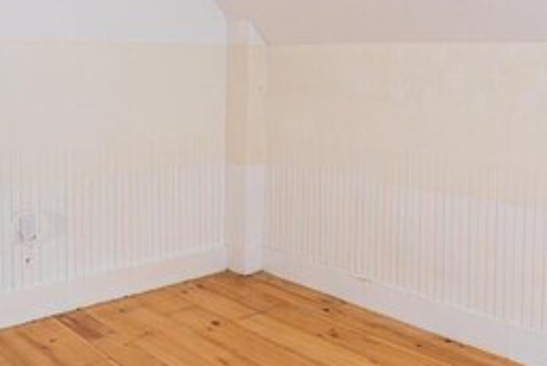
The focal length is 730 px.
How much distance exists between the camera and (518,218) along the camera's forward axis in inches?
123

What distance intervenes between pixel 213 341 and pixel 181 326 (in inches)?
9.9

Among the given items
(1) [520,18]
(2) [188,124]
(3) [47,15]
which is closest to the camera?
(1) [520,18]

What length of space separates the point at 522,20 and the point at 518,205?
78 centimetres

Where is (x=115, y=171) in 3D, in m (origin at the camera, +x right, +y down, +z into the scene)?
(-0.83, -0.06, 3.89)

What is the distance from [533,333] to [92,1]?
2.60m

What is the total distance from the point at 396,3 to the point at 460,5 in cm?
33

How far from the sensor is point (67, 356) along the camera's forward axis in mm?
3233

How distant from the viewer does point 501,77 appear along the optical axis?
10.4ft

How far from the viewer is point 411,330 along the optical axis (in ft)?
11.7

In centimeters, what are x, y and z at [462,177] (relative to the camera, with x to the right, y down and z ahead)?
(87, -3, 334)

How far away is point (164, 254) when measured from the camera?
4.18 meters

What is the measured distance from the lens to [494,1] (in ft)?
9.59

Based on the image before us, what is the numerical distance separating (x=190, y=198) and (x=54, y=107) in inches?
39.3

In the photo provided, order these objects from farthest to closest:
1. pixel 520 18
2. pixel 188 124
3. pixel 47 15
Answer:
pixel 188 124
pixel 47 15
pixel 520 18

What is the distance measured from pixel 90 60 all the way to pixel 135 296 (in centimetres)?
128

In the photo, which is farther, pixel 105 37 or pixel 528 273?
pixel 105 37

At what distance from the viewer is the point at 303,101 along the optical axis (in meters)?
4.11

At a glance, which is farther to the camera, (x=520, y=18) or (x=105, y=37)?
(x=105, y=37)

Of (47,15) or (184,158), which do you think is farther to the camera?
(184,158)

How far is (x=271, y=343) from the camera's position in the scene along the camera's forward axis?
3382 mm

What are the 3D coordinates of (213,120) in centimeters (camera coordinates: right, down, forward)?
(-35, -37, 431)

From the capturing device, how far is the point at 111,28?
376 centimetres
